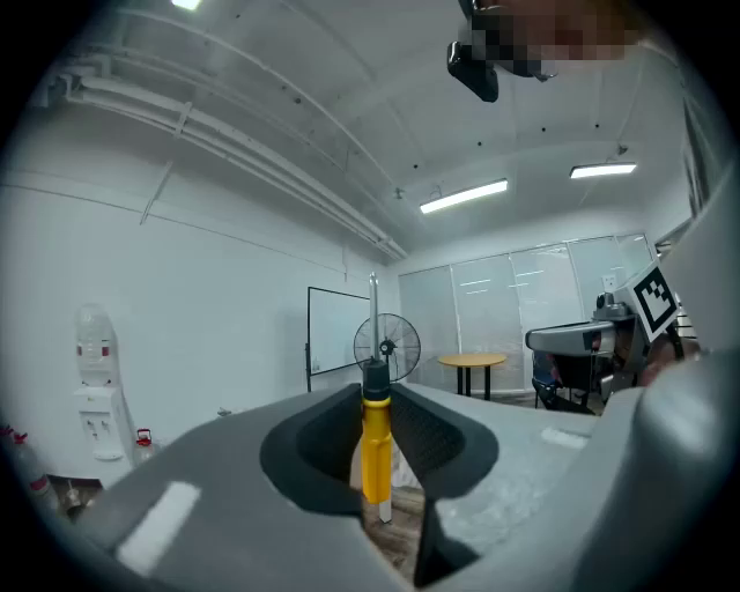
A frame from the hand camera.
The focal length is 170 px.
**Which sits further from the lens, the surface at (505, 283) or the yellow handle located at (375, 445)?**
The surface at (505, 283).

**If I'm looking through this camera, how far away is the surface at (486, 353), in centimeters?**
239.1 cm.

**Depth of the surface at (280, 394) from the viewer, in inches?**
58.1 in.

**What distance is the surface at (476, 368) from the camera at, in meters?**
2.387 m.

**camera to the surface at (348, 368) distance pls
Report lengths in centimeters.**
228.7 cm.

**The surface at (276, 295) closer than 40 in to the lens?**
No.

